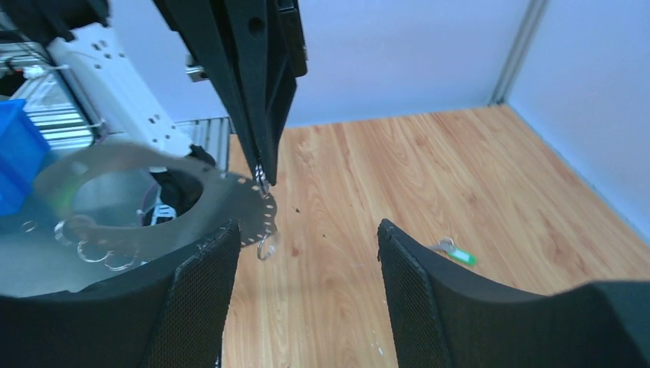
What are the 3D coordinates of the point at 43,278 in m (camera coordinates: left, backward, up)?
(0.441, -0.518, -0.153)

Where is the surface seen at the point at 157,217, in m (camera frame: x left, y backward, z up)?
(0.301, -0.601, -0.064)

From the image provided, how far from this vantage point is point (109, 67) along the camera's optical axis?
442mm

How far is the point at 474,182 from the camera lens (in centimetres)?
65.8

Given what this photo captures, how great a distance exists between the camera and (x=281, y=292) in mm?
501

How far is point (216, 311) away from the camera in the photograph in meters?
0.114

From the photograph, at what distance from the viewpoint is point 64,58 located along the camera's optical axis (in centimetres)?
40.0

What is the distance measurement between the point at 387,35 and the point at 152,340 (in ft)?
2.558

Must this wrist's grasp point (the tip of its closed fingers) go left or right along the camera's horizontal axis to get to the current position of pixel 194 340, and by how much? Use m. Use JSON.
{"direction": "left", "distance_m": 0.031}

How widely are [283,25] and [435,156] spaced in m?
0.594

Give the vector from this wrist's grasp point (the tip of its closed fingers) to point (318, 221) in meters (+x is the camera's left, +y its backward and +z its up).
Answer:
(0.000, -0.445, -0.052)

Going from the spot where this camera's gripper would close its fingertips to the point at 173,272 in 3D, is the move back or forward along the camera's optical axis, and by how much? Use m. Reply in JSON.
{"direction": "back", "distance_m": 0.064}

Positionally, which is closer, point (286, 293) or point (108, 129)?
point (286, 293)

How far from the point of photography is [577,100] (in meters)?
0.674

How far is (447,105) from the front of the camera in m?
0.897

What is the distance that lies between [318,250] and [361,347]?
0.165 metres

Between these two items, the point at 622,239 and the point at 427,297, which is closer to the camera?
the point at 427,297

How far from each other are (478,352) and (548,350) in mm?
17

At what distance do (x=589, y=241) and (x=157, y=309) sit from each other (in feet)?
2.289

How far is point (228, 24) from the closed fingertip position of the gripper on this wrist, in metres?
0.105

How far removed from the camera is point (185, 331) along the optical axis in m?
0.089

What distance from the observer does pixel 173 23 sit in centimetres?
16.8

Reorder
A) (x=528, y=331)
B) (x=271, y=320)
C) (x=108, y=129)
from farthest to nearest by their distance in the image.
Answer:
(x=108, y=129) > (x=271, y=320) > (x=528, y=331)

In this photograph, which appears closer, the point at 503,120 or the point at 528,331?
the point at 528,331

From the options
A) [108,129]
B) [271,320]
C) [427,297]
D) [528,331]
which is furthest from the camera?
[108,129]

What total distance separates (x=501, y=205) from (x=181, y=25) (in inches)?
24.55

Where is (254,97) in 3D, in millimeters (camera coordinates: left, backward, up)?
(35, -168, 43)
